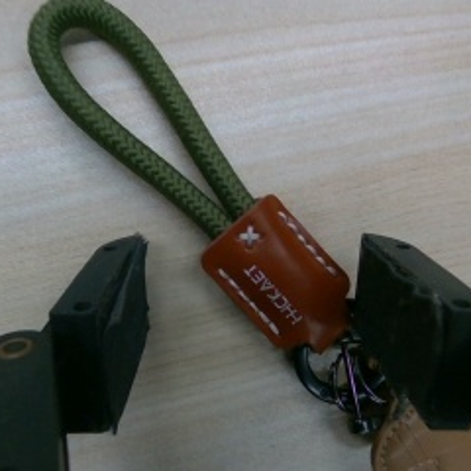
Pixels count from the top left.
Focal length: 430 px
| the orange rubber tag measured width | 0.9 inches |
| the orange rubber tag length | 1.5 inches |
